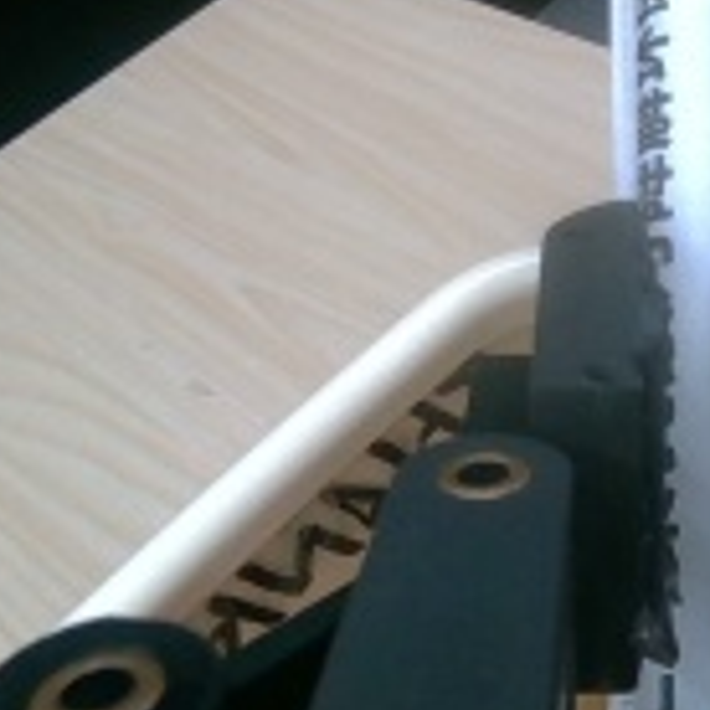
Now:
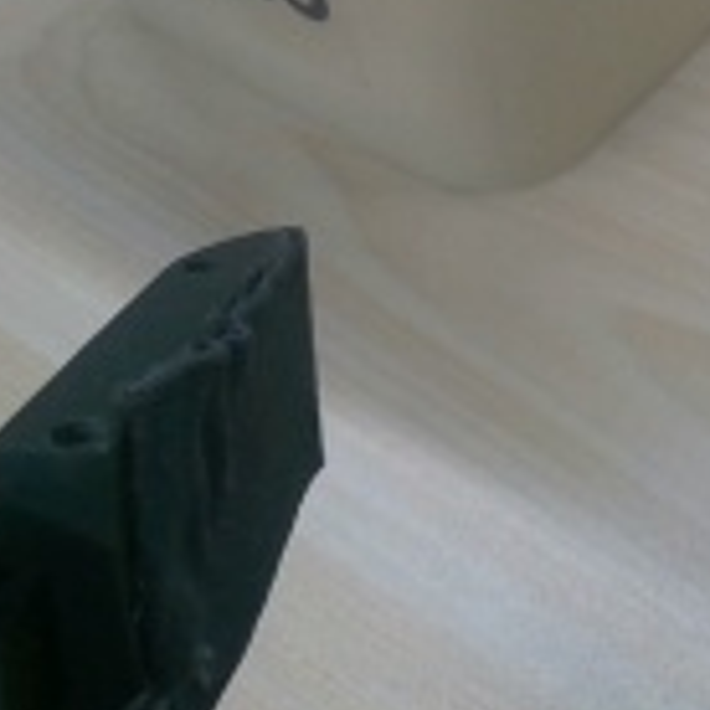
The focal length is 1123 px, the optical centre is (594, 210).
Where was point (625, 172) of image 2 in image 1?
out of view
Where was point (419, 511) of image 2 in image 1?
out of view
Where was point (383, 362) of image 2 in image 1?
out of view
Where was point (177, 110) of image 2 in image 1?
out of view
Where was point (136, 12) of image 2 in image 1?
out of view
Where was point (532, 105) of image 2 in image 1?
out of view
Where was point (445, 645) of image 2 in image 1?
out of view
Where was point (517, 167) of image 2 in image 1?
out of view
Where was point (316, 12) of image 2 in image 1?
out of view
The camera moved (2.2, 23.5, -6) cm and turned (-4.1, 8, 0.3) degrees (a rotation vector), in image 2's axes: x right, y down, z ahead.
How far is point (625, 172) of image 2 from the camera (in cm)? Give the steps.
In image 1: out of view, so can't triangulate
Depth by eye ≈ 23.4 cm
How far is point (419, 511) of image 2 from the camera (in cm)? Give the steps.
In image 1: out of view, so can't triangulate
Depth by eye ≈ 18.9 cm
